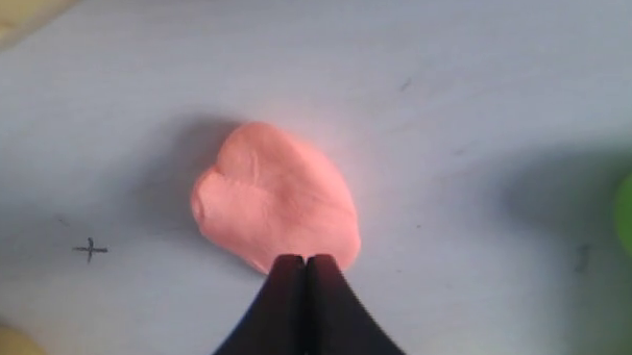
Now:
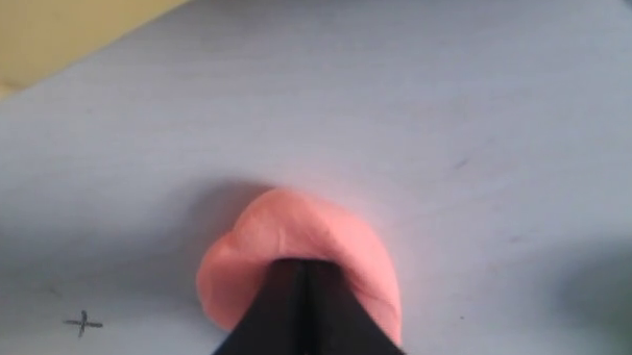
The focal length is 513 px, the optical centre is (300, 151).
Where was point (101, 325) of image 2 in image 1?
[106, 250]
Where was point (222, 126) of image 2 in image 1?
[193, 64]
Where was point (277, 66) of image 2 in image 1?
[235, 7]
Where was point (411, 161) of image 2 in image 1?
[360, 87]
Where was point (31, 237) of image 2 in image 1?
[40, 174]
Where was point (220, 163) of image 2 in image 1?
[194, 98]
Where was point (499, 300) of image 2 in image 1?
[449, 209]
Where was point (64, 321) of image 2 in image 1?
[73, 248]
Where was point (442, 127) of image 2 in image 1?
[384, 54]
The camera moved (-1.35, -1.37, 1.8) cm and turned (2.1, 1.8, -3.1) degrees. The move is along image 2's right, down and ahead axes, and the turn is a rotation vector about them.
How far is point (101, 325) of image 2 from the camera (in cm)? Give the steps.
Same point in image 1: (106, 250)
Lens distortion: small
Corrected for the turn = (106, 250) rotated by (-2.1, -1.8, 3.1) degrees = (80, 260)
Disparity in y = 260 - 325 = -65 px
Pixels from centre = 260 - 151 = 109 px
Depth = (focal length * move down - pixels from centre * move ahead) / disparity = (513 * (-1.37) - 109 * 1.8) / (-65) = (-702.81 - 196.2) / (-65) = -899.01 / (-65) = 13.8 cm
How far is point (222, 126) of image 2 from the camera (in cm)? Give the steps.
Same point in image 1: (193, 64)
Lens distortion: small
Corrected for the turn = (193, 64) rotated by (-2.1, -1.8, 3.1) degrees = (181, 77)
Disparity in y = 77 - 126 = -49 px
Pixels from centre = 77 - 151 = -74 px
Depth = (focal length * move down - pixels from centre * move ahead) / disparity = (513 * (-1.37) - (-74) * 1.8) / (-49) = (-702.81 - (-133.2)) / (-49) = -569.61 / (-49) = 11.6 cm
